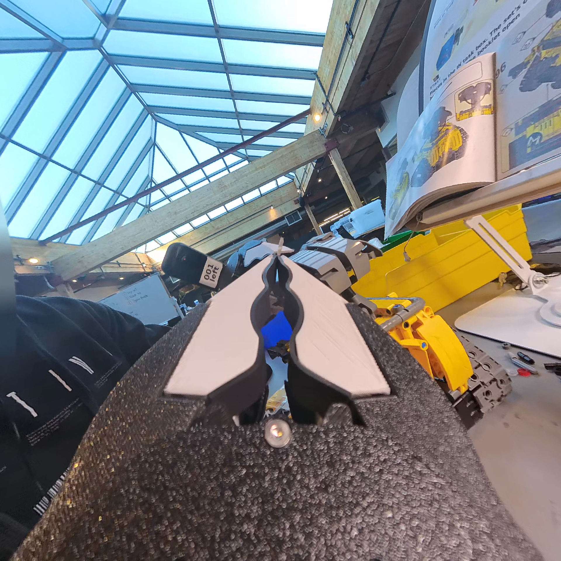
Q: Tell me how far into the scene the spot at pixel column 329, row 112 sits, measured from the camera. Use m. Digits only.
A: 4.954
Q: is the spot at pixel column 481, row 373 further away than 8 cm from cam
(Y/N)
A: Y
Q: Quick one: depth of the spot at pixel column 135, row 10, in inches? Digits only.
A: 146.9
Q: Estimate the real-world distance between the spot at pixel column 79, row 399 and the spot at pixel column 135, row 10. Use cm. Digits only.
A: 597.8
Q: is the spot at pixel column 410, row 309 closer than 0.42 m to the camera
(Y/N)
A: Y
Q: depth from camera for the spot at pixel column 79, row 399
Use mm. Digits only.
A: 271
